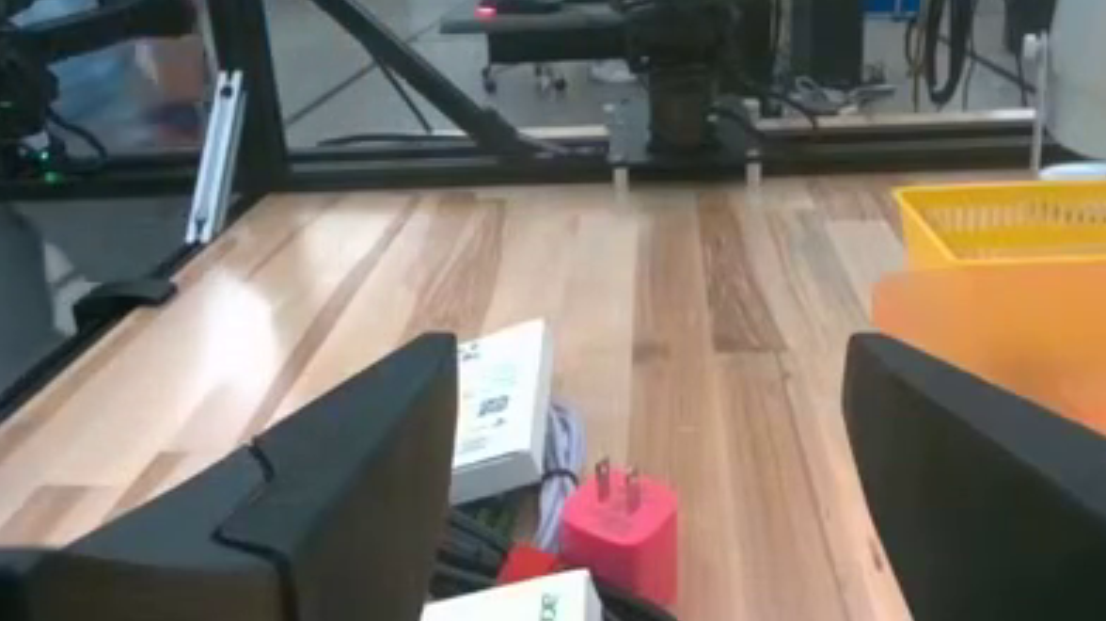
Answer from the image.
Question: Does the pink plug adapter fit in 2 cm of space side to side? Format: JSON
Answer: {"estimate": false}

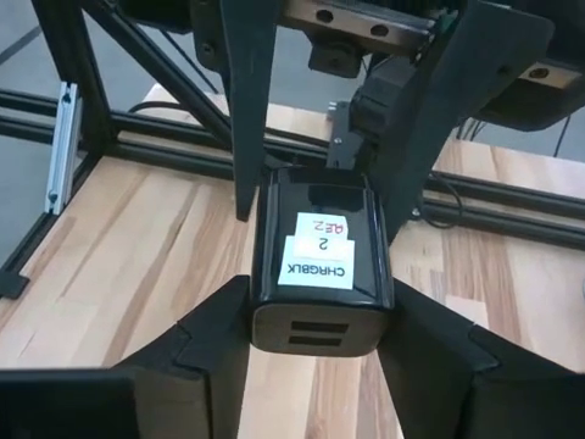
Question: Does the small black charger block fit in 1 cm of space side to side? Format: JSON
Answer: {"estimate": false}

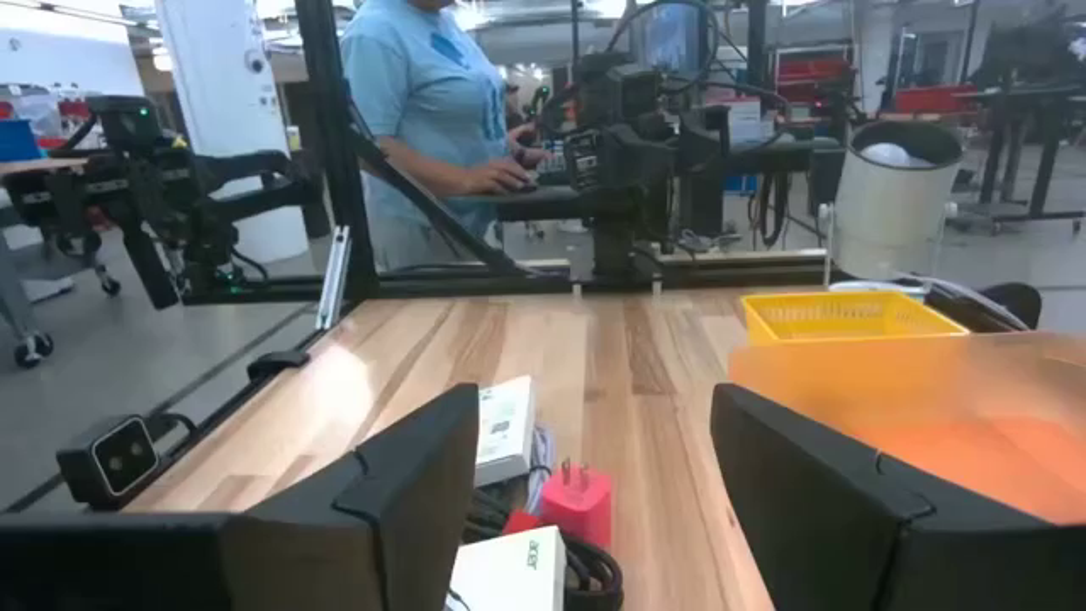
Question: Does the red-pink plug fit in 2 cm of space side to side? Format: JSON
Answer: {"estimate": false}

